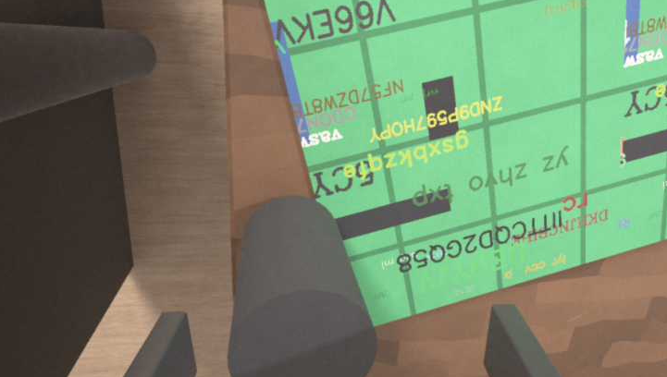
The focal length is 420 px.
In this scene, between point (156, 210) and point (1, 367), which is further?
point (156, 210)

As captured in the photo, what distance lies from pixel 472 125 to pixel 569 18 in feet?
0.21

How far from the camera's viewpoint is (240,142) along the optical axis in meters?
0.18

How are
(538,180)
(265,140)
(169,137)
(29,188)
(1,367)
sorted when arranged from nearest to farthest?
(265,140) < (538,180) < (1,367) < (29,188) < (169,137)

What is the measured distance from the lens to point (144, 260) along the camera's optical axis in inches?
38.18

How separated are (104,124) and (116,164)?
9.4 cm

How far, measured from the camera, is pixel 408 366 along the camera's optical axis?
9.41 inches

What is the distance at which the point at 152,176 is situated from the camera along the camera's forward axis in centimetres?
90.9

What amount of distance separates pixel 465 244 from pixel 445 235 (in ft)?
0.04

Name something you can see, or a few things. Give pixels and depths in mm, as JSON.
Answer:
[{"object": "cylinder", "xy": [298, 310], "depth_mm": 122}]

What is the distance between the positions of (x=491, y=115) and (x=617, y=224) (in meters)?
0.10

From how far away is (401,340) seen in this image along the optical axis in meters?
0.23

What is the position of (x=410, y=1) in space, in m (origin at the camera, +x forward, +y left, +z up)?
(0.171, -0.032, 0.077)

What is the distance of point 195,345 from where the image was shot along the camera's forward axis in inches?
41.91

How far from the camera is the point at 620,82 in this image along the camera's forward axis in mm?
197

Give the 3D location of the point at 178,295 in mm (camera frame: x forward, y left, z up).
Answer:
(1011, 368, -254)

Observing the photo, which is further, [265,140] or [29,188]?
[29,188]

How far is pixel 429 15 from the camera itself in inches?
6.86
